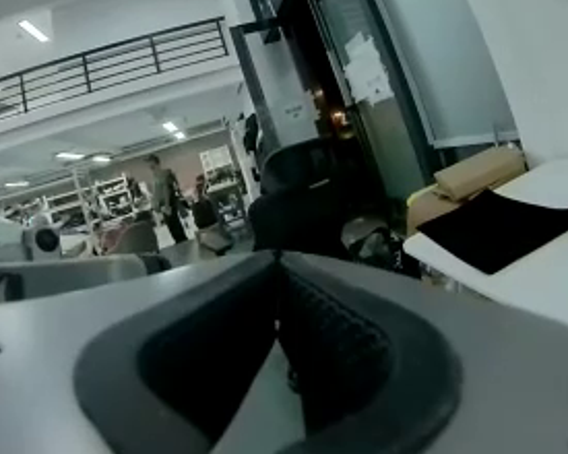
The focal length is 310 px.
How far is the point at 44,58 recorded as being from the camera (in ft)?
12.868

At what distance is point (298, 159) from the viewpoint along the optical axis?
1.116 metres

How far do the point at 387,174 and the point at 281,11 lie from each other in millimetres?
2100

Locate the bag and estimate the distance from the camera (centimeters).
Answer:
[500, 230], 63.9 centimeters

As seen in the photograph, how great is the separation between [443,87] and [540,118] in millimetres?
895

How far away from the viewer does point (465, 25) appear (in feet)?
3.858

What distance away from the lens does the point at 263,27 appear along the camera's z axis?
2.957 metres

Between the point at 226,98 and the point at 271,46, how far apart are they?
4.738 feet

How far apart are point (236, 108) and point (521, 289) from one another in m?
4.448

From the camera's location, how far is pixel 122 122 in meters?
4.404

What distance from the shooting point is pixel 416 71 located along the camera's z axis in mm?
1688

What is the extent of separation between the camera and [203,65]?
13.784ft

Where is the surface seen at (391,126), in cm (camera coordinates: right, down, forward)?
(81.8, -71.1, 220.0)

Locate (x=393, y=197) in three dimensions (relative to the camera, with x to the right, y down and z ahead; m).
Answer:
(0.945, -0.223, 2.674)

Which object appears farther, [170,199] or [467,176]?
[170,199]

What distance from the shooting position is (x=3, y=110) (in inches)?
154.83

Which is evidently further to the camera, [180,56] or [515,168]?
[180,56]

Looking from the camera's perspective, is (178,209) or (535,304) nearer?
(535,304)
